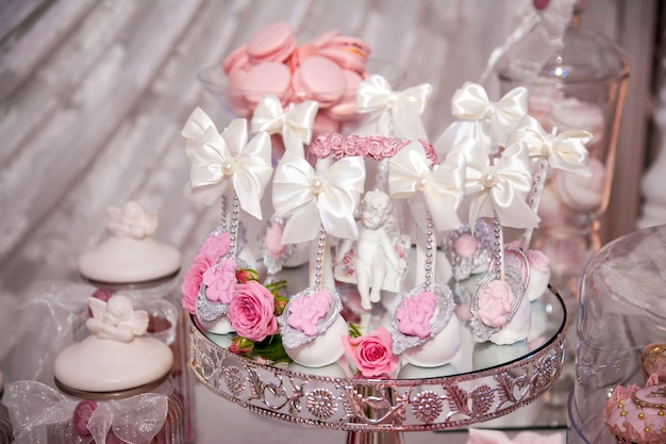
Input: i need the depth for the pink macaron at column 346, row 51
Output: about 46.3 inches
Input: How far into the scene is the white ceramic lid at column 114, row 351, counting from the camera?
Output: about 40.3 inches
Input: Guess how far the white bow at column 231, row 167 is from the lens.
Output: about 37.4 inches
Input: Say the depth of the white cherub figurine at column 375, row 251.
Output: about 38.6 inches
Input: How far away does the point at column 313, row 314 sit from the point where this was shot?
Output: about 35.6 inches
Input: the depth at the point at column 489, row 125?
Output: about 41.8 inches
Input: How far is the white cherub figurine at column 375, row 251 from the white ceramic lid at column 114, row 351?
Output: about 8.6 inches
